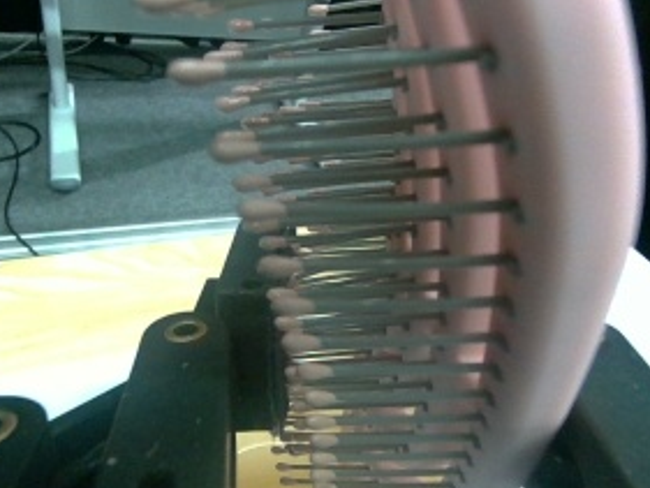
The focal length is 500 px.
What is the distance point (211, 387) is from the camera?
0.064m

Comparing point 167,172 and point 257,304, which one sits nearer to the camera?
point 257,304

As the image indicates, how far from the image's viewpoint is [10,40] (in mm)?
1597

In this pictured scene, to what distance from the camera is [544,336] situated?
57 mm

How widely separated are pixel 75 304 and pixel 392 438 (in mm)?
269

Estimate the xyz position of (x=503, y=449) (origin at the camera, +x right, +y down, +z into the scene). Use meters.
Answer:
(0.024, 0.028, 0.070)

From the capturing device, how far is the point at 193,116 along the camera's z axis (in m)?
1.588

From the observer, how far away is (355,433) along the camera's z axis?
0.251ft

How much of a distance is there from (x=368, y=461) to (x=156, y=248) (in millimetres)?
290

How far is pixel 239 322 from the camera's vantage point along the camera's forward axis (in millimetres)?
82

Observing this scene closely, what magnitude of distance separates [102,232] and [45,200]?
17.7 cm

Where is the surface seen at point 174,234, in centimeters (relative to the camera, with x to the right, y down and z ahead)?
(-36.3, -2.2, 120.0)

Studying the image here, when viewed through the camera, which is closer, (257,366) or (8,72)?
(257,366)

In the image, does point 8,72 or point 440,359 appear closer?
point 440,359

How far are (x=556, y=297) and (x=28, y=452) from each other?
0.195 feet

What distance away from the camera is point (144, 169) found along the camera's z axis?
1.344m

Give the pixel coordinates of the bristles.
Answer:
(338, 260)

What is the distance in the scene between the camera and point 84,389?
0.771ft
